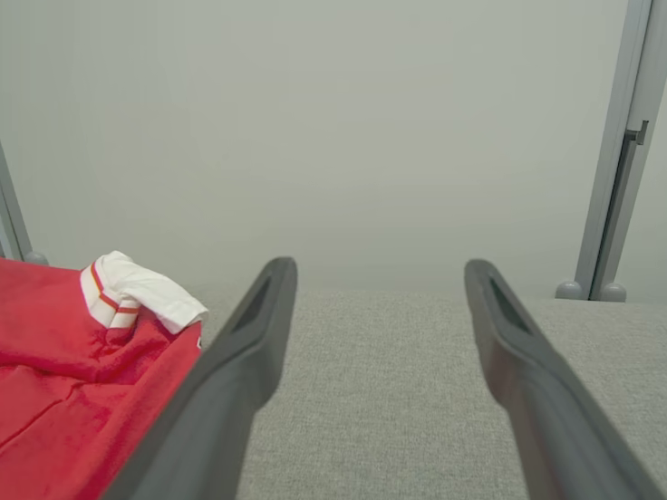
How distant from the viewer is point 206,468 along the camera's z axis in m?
0.065

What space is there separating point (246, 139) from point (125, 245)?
1.027 ft

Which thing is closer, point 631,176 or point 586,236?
point 631,176

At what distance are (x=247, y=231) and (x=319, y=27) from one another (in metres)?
0.343

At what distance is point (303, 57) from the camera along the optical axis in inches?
25.02

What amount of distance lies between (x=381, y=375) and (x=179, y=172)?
561mm

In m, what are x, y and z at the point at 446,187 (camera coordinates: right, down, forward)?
(0.173, -0.095, 0.664)

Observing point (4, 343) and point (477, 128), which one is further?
point (477, 128)

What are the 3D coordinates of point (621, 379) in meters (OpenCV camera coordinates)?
(0.207, 0.094, 0.295)

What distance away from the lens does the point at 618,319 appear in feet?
1.235

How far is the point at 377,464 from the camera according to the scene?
0.253 meters

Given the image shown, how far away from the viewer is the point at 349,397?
305 millimetres

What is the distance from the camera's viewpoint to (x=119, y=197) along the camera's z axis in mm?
800

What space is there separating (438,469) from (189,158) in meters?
0.633

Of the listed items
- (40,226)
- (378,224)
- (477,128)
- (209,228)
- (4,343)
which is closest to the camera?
(4,343)

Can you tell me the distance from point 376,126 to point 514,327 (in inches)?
23.80

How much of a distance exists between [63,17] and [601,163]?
82.2 cm

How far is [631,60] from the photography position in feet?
1.766

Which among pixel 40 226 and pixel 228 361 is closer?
pixel 228 361

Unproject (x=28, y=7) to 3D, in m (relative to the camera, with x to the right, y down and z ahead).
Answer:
(-0.453, -0.362, 0.694)

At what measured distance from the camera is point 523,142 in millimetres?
612

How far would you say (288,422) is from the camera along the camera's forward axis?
0.289 metres

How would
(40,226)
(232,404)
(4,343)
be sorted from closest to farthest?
(232,404) → (4,343) → (40,226)
